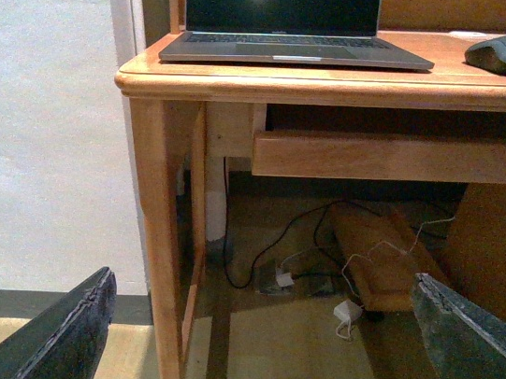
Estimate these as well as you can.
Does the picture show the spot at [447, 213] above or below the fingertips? above
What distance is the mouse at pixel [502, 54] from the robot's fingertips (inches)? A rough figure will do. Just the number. 18
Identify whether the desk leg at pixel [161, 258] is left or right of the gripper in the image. left
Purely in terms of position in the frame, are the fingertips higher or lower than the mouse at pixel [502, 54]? lower
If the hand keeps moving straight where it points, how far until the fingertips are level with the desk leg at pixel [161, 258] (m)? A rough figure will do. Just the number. 0.32
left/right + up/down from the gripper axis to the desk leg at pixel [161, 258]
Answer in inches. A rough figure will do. left by 4 and down by 10
